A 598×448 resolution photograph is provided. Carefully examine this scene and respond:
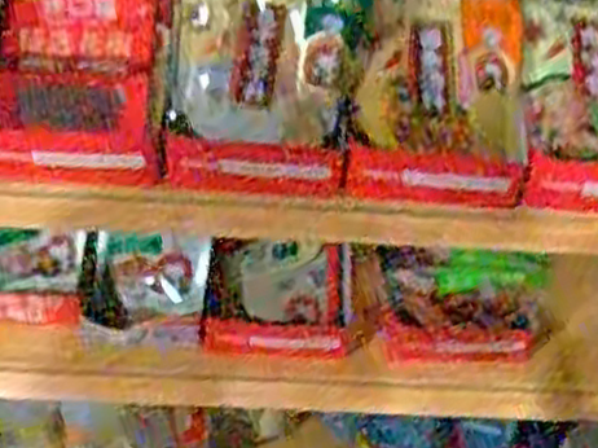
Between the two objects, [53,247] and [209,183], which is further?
[53,247]

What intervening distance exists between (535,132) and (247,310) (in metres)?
0.353

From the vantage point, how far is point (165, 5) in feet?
2.901

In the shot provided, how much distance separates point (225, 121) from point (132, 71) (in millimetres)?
98

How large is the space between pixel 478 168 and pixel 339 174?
0.123 m

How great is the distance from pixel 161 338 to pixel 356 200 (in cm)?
29.3

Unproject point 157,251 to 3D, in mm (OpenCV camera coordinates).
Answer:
(-150, 29, 1056)

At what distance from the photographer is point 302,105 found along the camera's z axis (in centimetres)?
86.8

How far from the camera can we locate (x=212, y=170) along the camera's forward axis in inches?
34.65

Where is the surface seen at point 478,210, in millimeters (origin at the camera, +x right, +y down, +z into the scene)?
(158, -12, 886)

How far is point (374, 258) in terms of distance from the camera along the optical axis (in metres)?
0.937

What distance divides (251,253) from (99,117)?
221 mm

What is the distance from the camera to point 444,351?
1083 mm

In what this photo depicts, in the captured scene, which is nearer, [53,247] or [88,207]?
[88,207]

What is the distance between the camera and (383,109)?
905 mm

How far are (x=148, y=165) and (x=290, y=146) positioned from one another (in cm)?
13.0

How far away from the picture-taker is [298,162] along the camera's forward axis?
884 millimetres

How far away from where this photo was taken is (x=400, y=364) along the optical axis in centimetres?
107.9

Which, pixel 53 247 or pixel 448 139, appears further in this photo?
pixel 53 247

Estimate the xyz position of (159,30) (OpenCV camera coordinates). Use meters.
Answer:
(-0.125, -0.174, 0.888)

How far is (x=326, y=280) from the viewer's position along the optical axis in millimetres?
1011
